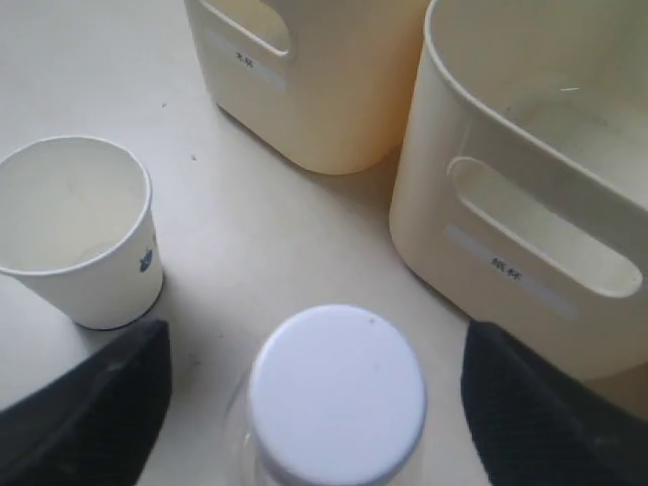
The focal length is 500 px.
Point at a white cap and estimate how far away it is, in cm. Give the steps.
Position in the image: (336, 396)
Edges: (246, 395), (425, 395)
Span in the image = 425 - 246 = 179 px
Physical span ~ 3.8 cm
Distance from the camera = focal length * physical span / span in the image = 500 * 3.8 / 179 = 10.6 cm
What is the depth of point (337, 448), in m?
0.10
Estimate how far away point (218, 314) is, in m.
0.28
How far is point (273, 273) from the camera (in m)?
0.29
